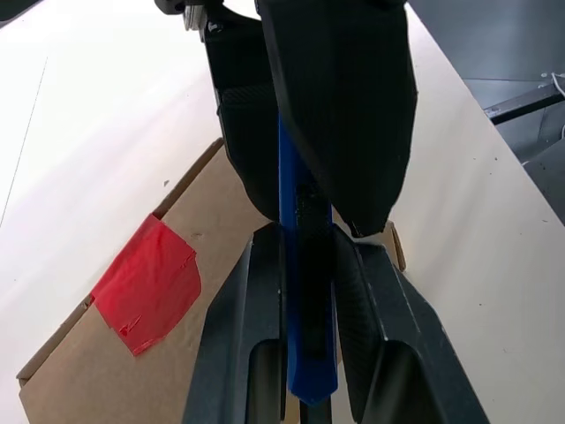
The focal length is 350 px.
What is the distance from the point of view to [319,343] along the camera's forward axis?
3.50 inches

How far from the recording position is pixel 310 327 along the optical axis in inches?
3.51

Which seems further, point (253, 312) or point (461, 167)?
point (461, 167)

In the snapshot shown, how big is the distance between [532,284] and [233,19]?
0.578 ft

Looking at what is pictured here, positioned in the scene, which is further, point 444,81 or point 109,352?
point 444,81

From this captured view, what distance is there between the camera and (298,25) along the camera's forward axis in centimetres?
6.9

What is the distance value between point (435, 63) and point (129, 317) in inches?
10.16

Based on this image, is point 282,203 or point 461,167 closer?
point 282,203

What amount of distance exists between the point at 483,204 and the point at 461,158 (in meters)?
0.034

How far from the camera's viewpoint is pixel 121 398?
0.413ft

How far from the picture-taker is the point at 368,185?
0.079 m

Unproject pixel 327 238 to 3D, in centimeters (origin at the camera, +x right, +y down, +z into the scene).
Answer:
(1.2, 0.6, 9.1)

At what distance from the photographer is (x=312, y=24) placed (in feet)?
0.226

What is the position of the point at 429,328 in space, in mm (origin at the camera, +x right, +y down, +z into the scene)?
(26, 20, 62)

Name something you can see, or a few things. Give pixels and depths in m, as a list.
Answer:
- slim blue pen-shaped cutter (305, 264): 0.090 m

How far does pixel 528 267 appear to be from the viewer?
6.59 inches

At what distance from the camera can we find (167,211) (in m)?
0.145

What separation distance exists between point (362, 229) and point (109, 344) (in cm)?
11.2
